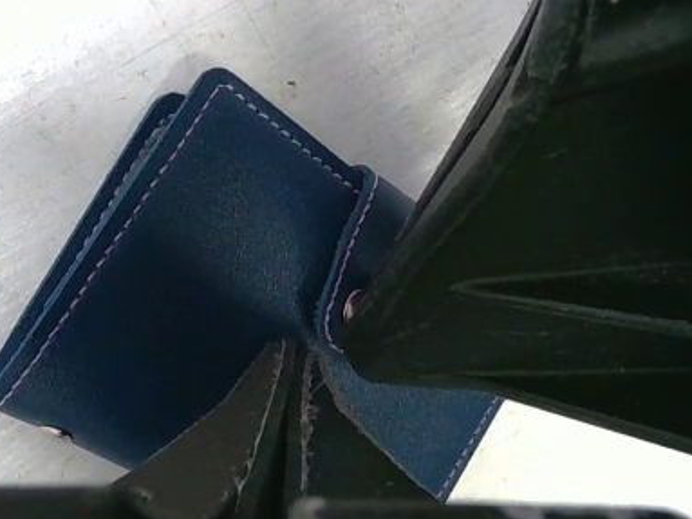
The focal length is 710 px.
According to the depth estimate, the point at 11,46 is 132 millimeters from the camera.
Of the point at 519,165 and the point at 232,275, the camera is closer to the point at 519,165.
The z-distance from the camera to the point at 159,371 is 139 millimeters.
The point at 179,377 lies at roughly 141 millimeters from the camera.
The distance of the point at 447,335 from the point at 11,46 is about 97 millimeters.
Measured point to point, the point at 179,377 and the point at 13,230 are 43 millimeters apart.
